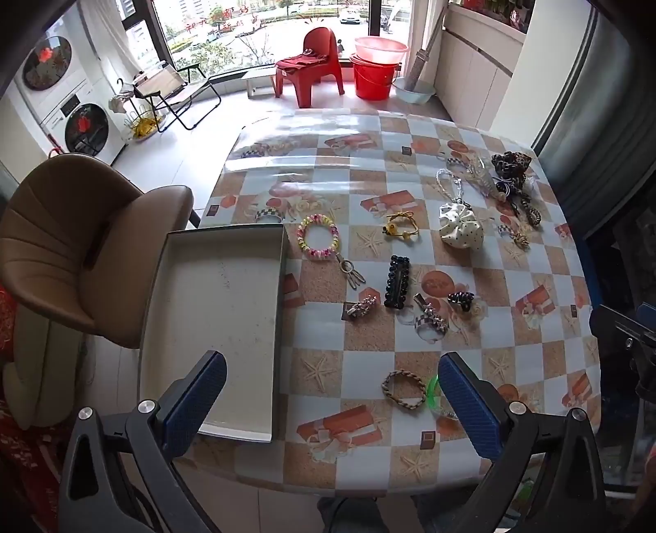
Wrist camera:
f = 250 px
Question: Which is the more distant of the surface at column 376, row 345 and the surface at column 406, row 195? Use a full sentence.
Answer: Of the surface at column 376, row 345 and the surface at column 406, row 195, the more distant from the viewpoint is the surface at column 406, row 195.

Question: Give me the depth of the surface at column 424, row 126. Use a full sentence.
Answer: In this image, the depth of the surface at column 424, row 126 is roughly 481 mm.

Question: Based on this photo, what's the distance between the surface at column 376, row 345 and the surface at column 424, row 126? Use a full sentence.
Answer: Measured point to point, the surface at column 376, row 345 and the surface at column 424, row 126 are 499 mm apart.

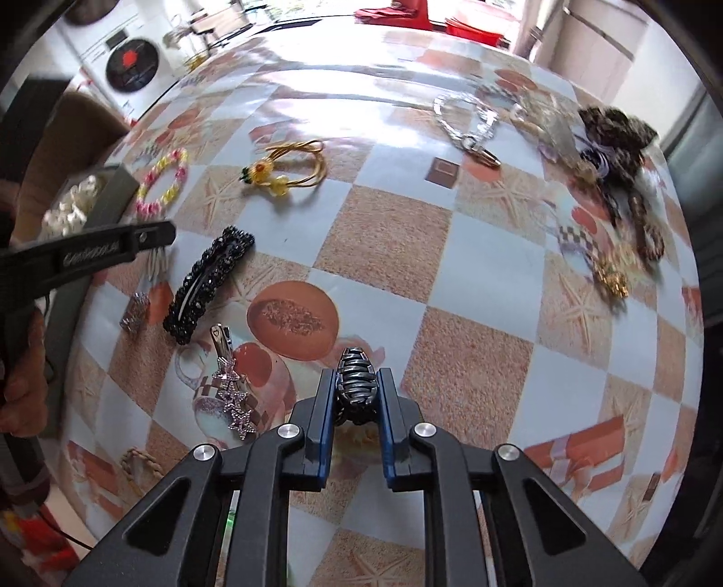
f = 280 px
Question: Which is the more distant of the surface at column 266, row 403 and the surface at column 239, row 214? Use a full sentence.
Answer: Of the surface at column 266, row 403 and the surface at column 239, row 214, the more distant from the viewpoint is the surface at column 239, row 214.

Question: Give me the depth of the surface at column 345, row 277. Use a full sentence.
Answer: In this image, the depth of the surface at column 345, row 277 is roughly 150 mm.

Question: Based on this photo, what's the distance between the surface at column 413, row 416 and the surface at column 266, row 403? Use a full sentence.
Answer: Measured point to point, the surface at column 413, row 416 and the surface at column 266, row 403 are 82 mm apart.

